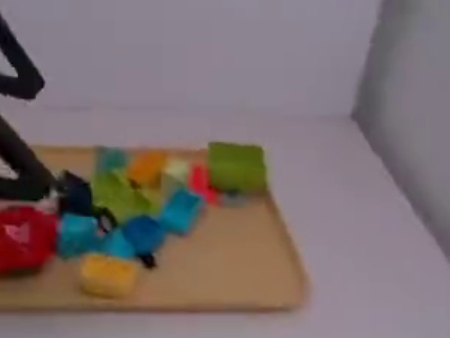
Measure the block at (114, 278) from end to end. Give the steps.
Real size ≈ 4.9 cm
Opposite edges: (81, 271), (135, 283)
Apparent size = √((135 − 81)² + (283 − 271)²) = 55 px
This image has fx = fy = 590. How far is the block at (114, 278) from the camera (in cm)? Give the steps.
Depth = focal length × real size / apparent size = 590 × 4.9 / 55 = 52.6 cm
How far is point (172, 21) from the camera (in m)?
0.796
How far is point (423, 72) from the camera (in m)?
0.721
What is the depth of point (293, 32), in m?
0.808
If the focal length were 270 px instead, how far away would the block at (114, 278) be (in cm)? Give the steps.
Depth = focal length × real size / apparent size = 270 × 4.9 / 55 = 24.1 cm
